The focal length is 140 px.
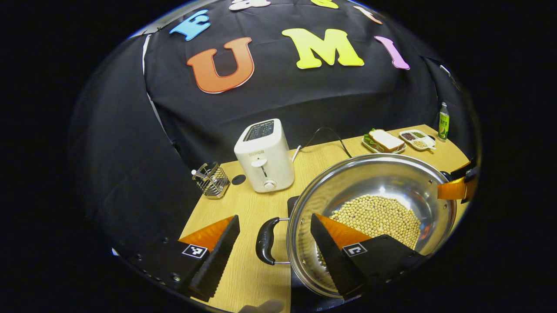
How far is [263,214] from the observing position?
0.290 meters

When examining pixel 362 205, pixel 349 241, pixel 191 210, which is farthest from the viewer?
pixel 191 210

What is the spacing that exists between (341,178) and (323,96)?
16.87 inches

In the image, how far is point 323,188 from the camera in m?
0.195

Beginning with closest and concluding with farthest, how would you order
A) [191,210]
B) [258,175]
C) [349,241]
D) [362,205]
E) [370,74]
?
[349,241], [362,205], [258,175], [370,74], [191,210]

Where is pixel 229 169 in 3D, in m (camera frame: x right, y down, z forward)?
(-0.186, 0.046, 0.506)

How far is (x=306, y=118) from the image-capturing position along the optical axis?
53.0 centimetres

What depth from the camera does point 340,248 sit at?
7.1 centimetres

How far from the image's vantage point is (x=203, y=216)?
12.07 inches

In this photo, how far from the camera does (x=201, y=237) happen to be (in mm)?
85

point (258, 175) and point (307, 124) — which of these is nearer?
point (258, 175)

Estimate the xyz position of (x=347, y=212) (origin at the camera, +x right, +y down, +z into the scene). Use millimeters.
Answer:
(119, 104, 199)

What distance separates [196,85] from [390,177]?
71.2cm

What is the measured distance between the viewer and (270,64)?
16.22 inches

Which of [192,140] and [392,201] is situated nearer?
[392,201]

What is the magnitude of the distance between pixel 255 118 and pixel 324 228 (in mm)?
511

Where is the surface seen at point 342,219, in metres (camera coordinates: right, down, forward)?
(0.107, 0.114, 0.191)

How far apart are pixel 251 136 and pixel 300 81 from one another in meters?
0.335

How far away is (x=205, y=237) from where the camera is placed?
8.7 cm

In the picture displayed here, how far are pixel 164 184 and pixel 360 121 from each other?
0.939m

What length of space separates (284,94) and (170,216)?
78.4 cm

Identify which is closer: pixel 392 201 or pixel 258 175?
pixel 392 201

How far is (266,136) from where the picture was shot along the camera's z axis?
11.87 inches
